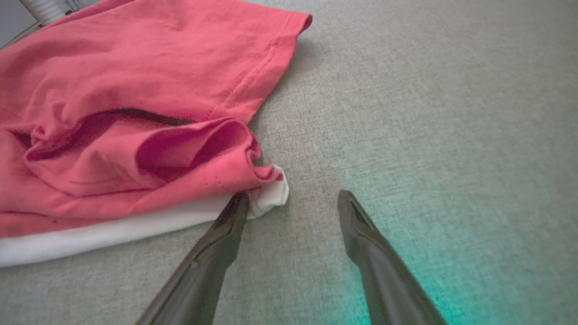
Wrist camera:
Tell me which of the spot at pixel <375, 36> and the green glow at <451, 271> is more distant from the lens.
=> The more distant is the spot at pixel <375, 36>.
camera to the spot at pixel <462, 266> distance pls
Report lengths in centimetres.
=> Its depth is about 8.9 centimetres.
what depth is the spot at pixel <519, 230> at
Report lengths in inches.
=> It's about 3.6 inches away.
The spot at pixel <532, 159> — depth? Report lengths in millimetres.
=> About 104 millimetres from the camera.
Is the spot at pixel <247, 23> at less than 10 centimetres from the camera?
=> No
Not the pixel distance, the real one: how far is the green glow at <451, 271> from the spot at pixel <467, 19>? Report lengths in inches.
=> It's about 7.7 inches.
